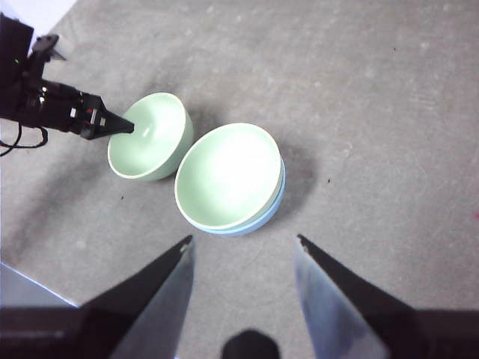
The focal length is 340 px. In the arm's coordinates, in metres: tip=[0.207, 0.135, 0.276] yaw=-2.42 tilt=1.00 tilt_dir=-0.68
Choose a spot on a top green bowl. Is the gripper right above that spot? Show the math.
Top green bowl: pixel (228, 176)
Where the gripper would land: (309, 357)
Offset right in the image ≈ -0.079 m
Offset up in the image ≈ 0.207 m
Image right, in the arm's axes = (cos(yaw), sin(yaw)) = (cos(-2.42), sin(-2.42)) = (-0.751, -0.661)
Image up, in the arm's axes = (-sin(yaw), cos(yaw)) = (0.661, -0.751)
Move = offset right × image right + offset up × image up = -0.079 × (-0.751, -0.661) + 0.207 × (0.661, -0.751) = (0.196, -0.103) m
Target = tip + move = (0.207, 0.135) + (0.196, -0.103) = (0.403, 0.032) m
Distance to move = √(0.196² + (-0.103)²) = 0.221 m
Lined up (within 0.02 m)? 0.221 ≥ 0.02, so no
